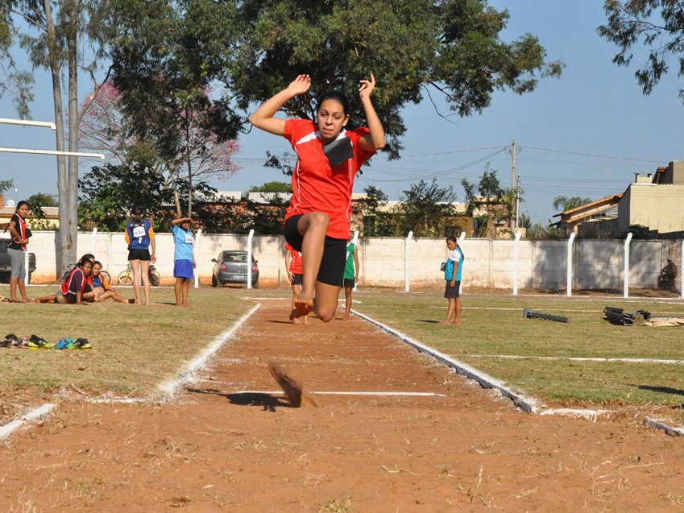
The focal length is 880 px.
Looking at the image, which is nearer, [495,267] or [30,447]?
[30,447]

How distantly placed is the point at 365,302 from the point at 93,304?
10109mm

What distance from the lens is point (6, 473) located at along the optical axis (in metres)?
4.03

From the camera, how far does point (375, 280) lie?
35.4m

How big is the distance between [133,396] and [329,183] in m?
2.19

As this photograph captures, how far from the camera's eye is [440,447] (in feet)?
16.5

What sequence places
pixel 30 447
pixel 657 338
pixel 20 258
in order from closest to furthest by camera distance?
1. pixel 30 447
2. pixel 657 338
3. pixel 20 258

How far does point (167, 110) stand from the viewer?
38974mm

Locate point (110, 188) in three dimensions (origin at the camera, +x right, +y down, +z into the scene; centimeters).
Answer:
(-1056, -313, 4002)

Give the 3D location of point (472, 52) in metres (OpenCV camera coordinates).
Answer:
(5.04, -7.88, 34.09)

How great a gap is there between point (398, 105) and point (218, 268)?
421 inches

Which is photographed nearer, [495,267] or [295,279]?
[295,279]

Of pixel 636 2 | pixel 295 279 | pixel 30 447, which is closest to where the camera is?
pixel 30 447

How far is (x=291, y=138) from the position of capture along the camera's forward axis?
21.2 feet

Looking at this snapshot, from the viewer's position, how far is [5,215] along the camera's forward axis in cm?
6554

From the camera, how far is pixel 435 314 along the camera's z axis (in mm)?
19849

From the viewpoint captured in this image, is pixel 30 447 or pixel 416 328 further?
pixel 416 328

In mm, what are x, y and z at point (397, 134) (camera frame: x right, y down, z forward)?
(2379, -5210, 37731)

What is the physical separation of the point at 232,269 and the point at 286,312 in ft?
43.3

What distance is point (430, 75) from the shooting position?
34.5 meters

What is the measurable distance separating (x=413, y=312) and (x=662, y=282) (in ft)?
58.1

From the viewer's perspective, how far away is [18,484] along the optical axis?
12.7 ft

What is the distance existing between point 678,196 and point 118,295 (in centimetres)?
3978
